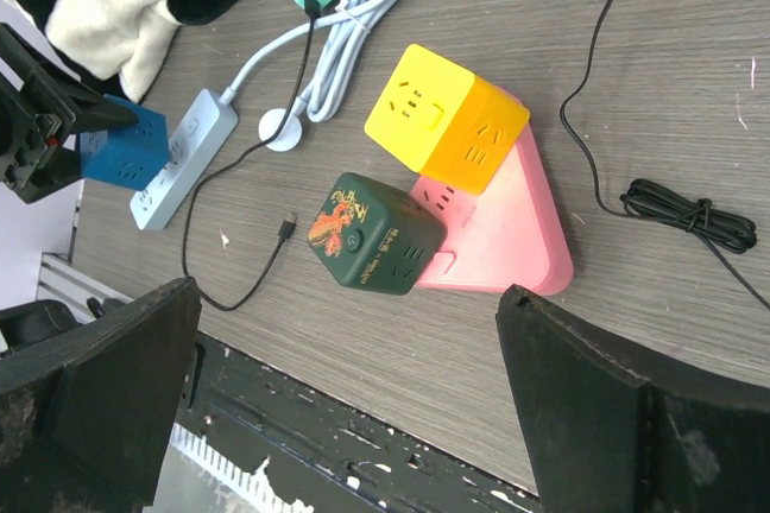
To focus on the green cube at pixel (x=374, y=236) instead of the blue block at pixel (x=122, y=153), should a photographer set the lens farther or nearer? nearer
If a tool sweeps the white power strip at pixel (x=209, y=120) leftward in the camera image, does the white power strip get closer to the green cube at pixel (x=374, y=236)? no
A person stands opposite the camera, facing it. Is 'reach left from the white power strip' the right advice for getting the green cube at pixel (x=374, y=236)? yes
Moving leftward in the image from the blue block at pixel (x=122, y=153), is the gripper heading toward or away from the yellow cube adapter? away from
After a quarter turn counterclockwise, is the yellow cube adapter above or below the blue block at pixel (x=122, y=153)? above
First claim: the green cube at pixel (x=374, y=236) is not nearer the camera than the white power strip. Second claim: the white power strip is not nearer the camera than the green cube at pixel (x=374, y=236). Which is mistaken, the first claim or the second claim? the first claim
